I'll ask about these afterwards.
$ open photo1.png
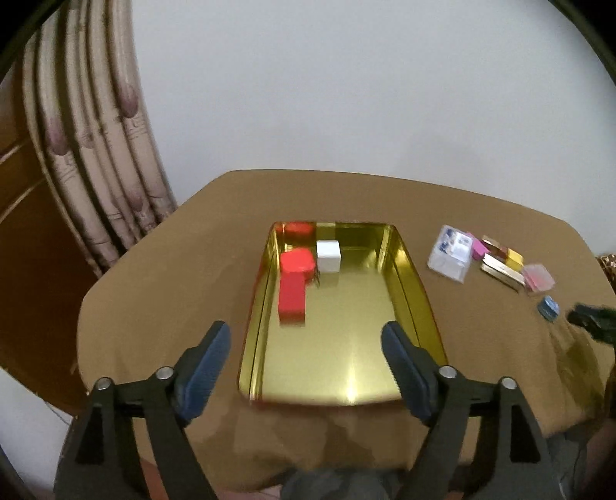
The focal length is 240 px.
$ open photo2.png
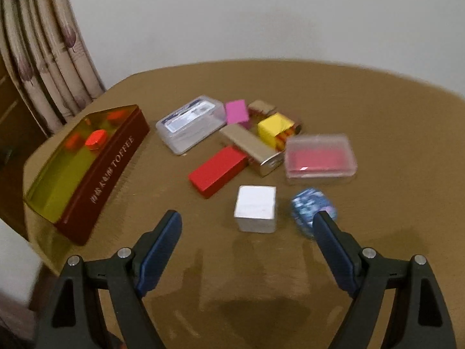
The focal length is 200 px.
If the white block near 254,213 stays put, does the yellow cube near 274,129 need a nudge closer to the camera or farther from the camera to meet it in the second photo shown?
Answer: closer
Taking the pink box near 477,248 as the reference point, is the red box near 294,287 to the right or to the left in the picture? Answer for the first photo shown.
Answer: left
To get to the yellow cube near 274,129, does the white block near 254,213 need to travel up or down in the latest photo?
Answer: up
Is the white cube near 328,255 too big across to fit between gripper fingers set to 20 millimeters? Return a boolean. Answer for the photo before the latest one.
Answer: True
